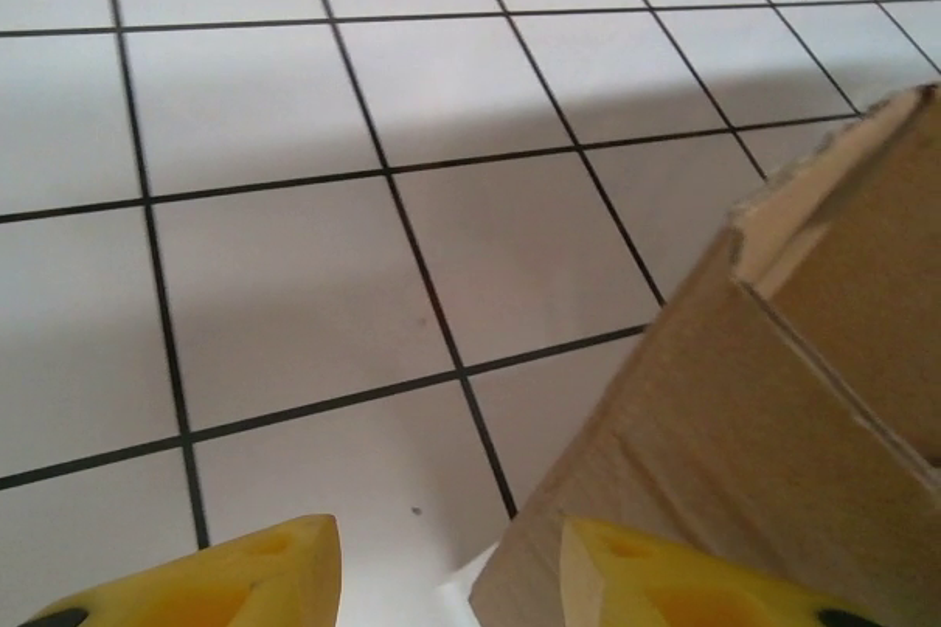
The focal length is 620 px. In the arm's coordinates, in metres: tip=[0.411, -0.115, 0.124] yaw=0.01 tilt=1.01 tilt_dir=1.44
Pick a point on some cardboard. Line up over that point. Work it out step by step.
Cardboard: at (822, 382)
Going straight down, the gripper lands at: (369, 615)
Error right in the image ≈ 0.029 m
Error up in the image ≈ 0.009 m
Image right, in the arm's axes = (cos(yaw), sin(yaw)) = (cos(0.01), sin(0.01)) = (1.000, 0.010)
Image up, in the arm's axes = (-sin(yaw), cos(yaw)) = (-0.010, 1.000)
Move = error right × image right + error up × image up = 0.029 × (1.000, 0.010) + 0.009 × (-0.010, 1.000) = (0.029, 0.009) m
Goal = tip + move = (0.411, -0.115) + (0.029, 0.009) = (0.440, -0.106) m
Length of the move = √(0.029² + 0.009²) = 0.030 m
Already lined up (within 0.02 m)? 0.030 ≥ 0.02, so no
